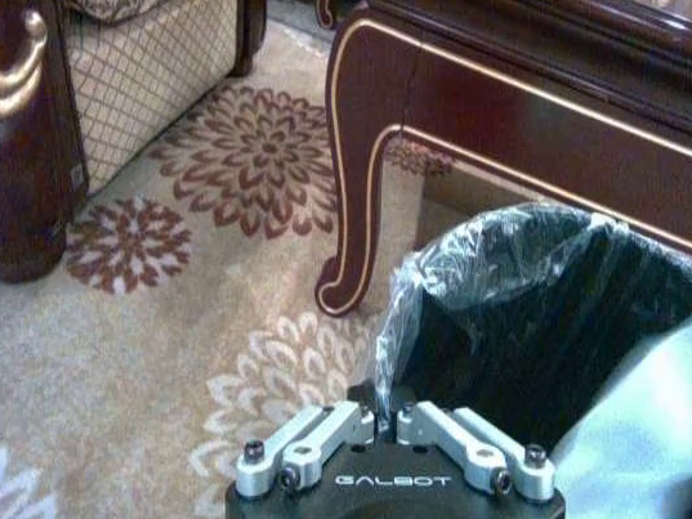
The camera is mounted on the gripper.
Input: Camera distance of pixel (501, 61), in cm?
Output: approx. 53.9 centimeters
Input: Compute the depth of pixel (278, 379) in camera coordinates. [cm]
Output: approx. 69.3 centimeters
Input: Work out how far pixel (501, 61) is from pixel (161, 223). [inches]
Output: approx. 26.5 inches
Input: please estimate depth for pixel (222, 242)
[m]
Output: approx. 0.859 meters
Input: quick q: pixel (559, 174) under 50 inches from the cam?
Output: yes
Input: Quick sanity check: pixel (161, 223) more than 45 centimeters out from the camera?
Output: yes
